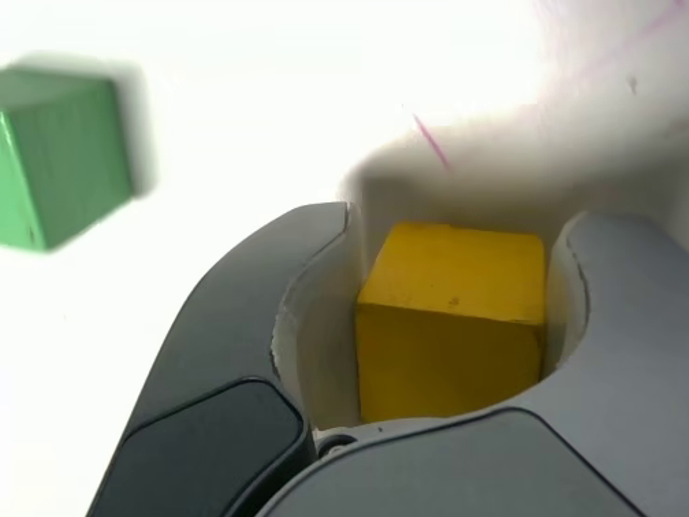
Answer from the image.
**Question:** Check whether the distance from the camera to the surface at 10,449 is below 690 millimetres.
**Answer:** yes

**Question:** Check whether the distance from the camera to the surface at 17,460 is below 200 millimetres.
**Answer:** no

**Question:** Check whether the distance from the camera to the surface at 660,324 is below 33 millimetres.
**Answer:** no

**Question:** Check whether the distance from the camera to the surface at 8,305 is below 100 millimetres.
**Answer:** no

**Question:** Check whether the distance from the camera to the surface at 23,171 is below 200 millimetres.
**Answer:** yes

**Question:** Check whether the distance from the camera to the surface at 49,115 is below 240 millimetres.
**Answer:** yes

